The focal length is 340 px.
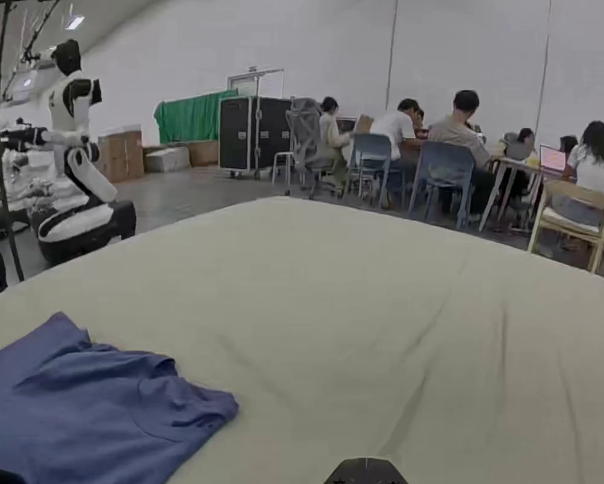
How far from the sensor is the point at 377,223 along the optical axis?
1164 millimetres

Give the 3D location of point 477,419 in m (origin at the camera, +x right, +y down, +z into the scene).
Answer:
(0.204, 0.204, 0.326)

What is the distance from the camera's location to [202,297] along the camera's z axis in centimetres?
63.3

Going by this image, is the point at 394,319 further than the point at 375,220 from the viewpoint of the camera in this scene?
No

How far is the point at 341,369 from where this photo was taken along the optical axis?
431 mm

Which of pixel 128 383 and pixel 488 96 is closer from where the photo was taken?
pixel 128 383

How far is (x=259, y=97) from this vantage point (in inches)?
199.99

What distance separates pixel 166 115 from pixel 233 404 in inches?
395.22

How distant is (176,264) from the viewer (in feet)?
2.618

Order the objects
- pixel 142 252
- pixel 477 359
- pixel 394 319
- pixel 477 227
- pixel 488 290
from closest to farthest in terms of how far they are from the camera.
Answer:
pixel 477 359, pixel 394 319, pixel 488 290, pixel 142 252, pixel 477 227

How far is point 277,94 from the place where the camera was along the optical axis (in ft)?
23.874

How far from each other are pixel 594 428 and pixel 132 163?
24.278ft

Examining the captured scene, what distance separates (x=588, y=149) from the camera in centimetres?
187.6

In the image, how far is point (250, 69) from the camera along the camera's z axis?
755.0 cm

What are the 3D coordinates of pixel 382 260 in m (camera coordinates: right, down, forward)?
(0.194, 0.043, 0.815)

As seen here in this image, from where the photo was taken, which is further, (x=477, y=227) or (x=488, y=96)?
(x=488, y=96)

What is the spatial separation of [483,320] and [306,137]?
356.6cm

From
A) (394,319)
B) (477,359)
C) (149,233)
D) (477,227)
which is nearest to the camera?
(477,359)

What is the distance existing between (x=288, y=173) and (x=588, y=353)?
15.628 feet

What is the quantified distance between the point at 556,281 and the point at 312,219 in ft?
2.586

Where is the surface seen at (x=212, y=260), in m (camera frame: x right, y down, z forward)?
(-0.216, 0.037, 0.819)

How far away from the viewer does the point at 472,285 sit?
2.248 feet

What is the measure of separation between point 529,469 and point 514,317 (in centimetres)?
36.4
